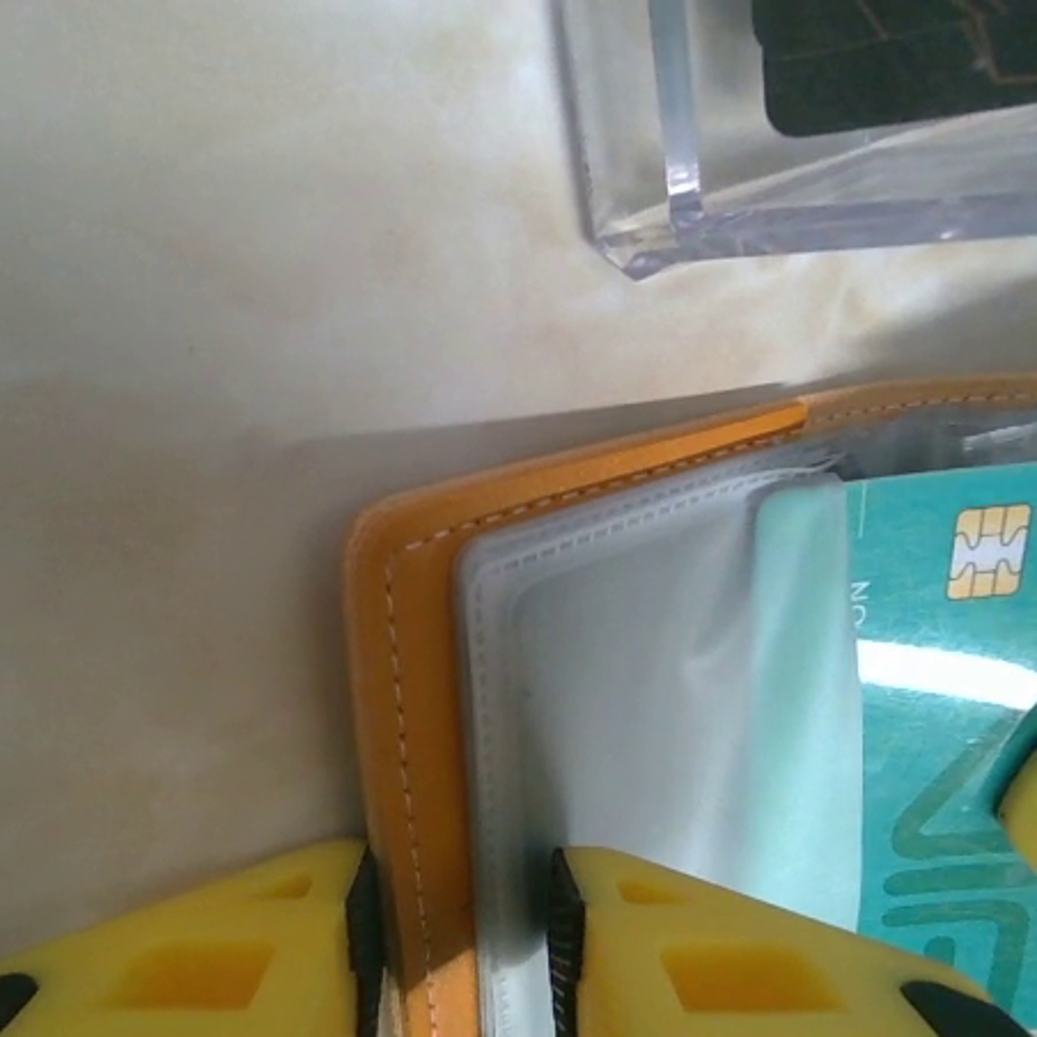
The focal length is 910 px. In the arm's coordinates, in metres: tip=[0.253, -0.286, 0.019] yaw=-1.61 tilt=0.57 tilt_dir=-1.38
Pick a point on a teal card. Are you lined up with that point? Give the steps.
Teal card: at (994, 689)
Where the gripper would land: (469, 887)
Error right in the picture: about 0.067 m
Error up in the picture: about 0.013 m
Picture right, in the arm's axes = (cos(yaw), sin(yaw)) = (cos(-1.61), sin(-1.61)) = (-0.039, -0.999)
Picture up, in the arm's axes = (-sin(yaw), cos(yaw)) = (0.999, -0.039)
Move = error right * picture right + error up * picture up = 0.067 * (-0.039, -0.999) + 0.013 * (0.999, -0.039) = (0.010, -0.067) m
Goal = tip + move = (0.253, -0.286) + (0.010, -0.067) = (0.263, -0.353) m
Length of the move = sqrt(0.010^2 + (-0.067)^2) = 0.068 m
Lined up (within 0.02 m)? 0.068 >= 0.02, so no
